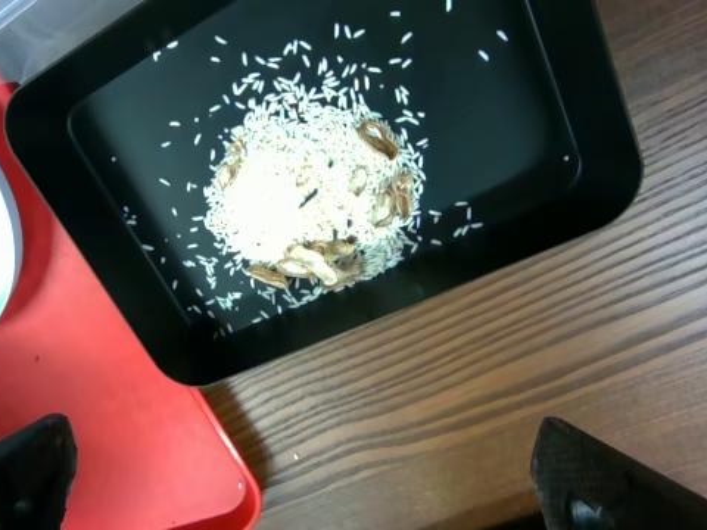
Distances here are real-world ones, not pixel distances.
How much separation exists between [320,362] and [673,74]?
0.247 meters

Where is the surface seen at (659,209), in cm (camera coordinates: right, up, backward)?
(16.4, 3.0, -27.5)

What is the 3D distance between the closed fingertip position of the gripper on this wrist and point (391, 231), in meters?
0.192

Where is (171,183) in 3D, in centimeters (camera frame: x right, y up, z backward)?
(-10.6, 4.8, -27.0)

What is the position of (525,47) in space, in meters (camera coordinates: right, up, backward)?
(0.084, 0.107, -0.244)

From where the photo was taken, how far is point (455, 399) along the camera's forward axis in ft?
1.054

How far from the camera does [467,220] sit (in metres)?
0.275

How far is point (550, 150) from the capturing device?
26.2cm

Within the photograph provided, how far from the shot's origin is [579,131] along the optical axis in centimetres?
25.4

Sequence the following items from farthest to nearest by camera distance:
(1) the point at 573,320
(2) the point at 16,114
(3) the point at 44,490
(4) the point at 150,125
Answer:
(1) the point at 573,320
(4) the point at 150,125
(2) the point at 16,114
(3) the point at 44,490

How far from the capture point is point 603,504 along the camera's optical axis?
78 millimetres

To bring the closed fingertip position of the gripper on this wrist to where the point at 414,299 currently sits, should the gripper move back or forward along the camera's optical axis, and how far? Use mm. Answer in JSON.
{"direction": "forward", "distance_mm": 167}

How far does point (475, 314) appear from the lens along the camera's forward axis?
0.981ft

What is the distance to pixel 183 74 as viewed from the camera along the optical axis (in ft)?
0.816

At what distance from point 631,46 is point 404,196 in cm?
12.9

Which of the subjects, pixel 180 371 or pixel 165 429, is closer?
pixel 180 371

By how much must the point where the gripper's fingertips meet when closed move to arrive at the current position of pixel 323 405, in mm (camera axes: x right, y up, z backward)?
(-11, -61, -231)

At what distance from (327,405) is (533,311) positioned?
0.476 feet

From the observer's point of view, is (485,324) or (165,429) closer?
(485,324)

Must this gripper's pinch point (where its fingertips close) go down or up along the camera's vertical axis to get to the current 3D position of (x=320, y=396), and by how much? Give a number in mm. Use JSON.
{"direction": "down", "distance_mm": 55}

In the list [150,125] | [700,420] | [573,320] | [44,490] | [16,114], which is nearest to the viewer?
[44,490]

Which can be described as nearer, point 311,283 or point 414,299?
point 414,299

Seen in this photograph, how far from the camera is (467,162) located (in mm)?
264

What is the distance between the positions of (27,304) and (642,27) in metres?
0.389

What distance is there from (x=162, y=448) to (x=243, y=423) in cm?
6.7

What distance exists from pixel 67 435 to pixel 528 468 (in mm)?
325

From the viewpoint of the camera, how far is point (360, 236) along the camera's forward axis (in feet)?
0.904
